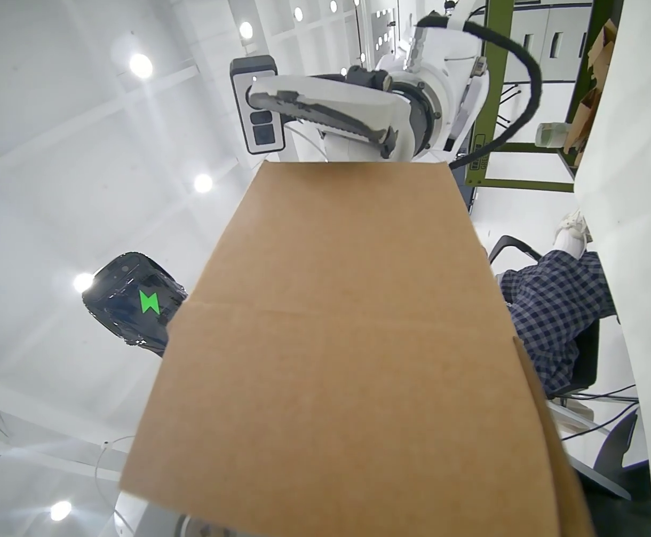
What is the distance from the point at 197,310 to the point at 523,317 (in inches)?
27.47

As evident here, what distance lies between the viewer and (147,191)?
3403 millimetres

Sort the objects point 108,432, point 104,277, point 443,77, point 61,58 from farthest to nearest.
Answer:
point 108,432
point 61,58
point 104,277
point 443,77

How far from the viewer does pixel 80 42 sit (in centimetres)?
251.0

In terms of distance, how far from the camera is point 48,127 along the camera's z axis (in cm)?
244.9

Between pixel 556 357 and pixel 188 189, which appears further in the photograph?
pixel 188 189

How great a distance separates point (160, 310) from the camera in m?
0.491

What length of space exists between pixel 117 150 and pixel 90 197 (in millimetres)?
718

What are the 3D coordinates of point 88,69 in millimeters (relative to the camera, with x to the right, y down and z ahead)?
(-2948, -2476, 2679)

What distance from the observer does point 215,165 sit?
13.364 feet

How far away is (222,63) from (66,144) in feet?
8.084

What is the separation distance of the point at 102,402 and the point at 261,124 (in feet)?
15.540

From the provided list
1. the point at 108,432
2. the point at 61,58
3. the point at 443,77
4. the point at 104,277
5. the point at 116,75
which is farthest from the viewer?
the point at 108,432

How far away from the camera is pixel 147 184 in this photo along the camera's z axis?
3391mm

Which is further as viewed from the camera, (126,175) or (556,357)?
(126,175)

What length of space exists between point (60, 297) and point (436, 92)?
411.9 centimetres

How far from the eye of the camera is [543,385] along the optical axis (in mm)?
539

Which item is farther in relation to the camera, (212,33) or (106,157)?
(212,33)

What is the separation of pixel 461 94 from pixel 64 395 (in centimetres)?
465.7

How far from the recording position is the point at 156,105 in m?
3.309

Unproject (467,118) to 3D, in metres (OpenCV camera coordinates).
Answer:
(0.139, -0.147, 0.238)

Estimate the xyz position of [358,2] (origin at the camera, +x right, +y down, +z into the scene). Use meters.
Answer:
(0.756, -5.929, 5.093)

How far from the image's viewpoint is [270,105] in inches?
3.71
